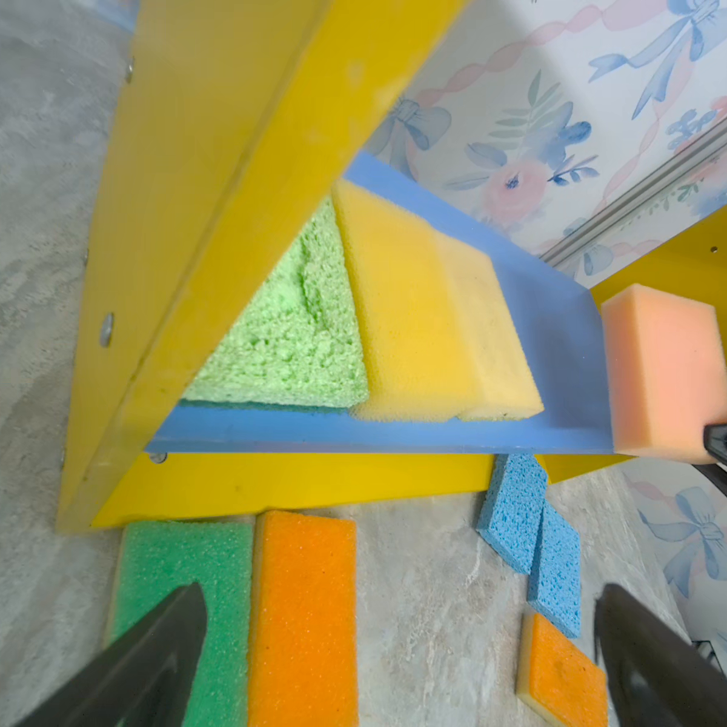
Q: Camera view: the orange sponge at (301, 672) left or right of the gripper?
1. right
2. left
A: 2. left
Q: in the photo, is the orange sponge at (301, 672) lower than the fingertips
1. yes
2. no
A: 1. yes
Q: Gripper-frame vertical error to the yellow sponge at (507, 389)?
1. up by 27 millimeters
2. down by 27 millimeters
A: 2. down by 27 millimeters
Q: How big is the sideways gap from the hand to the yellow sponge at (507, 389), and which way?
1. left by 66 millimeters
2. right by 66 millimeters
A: 2. right by 66 millimeters
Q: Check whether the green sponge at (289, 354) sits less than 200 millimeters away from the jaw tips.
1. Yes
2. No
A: 1. Yes
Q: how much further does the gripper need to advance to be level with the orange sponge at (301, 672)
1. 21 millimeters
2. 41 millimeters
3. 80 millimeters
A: 3. 80 millimeters
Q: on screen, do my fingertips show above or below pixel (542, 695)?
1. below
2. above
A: 2. above
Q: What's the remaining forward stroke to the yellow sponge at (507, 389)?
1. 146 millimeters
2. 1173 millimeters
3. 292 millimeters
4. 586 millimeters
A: 1. 146 millimeters
